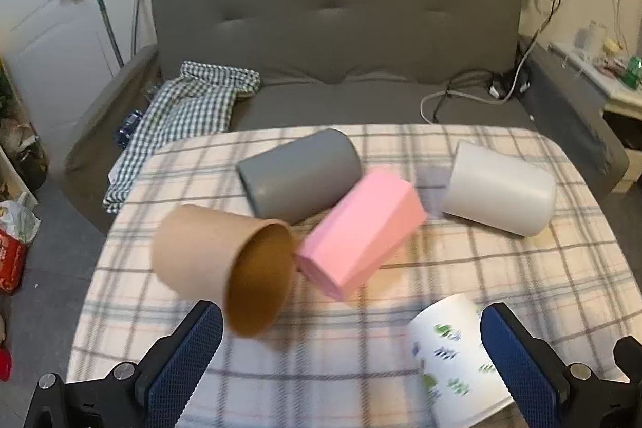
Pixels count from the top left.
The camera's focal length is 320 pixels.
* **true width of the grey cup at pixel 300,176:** 6.7 centimeters
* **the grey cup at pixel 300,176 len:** 10.3 centimeters
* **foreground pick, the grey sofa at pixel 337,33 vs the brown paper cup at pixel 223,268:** the brown paper cup
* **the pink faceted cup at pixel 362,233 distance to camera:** 22.5 centimeters
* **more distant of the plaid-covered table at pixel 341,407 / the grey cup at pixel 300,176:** the grey cup
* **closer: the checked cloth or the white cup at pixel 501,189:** the white cup
